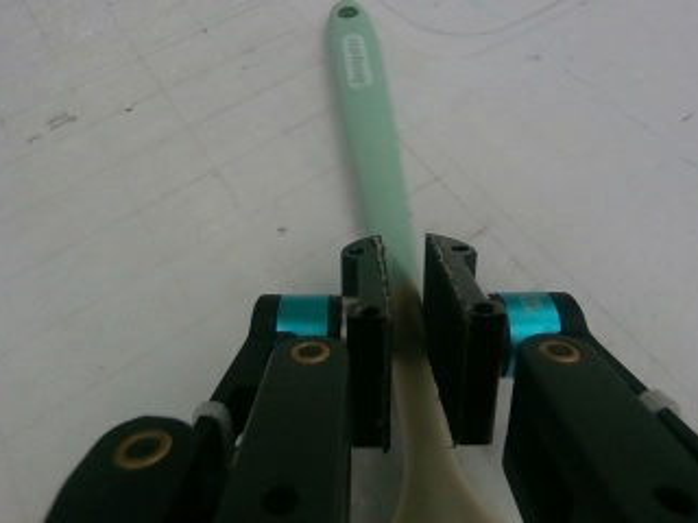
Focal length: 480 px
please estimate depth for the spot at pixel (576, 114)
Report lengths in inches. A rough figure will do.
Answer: 5
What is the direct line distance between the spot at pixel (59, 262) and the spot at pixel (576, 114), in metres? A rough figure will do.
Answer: 0.14
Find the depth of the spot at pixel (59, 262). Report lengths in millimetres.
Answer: 119
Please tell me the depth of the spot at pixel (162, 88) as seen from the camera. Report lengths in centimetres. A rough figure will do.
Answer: 15
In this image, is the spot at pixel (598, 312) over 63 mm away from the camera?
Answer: Yes
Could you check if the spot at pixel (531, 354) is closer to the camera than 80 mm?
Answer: Yes
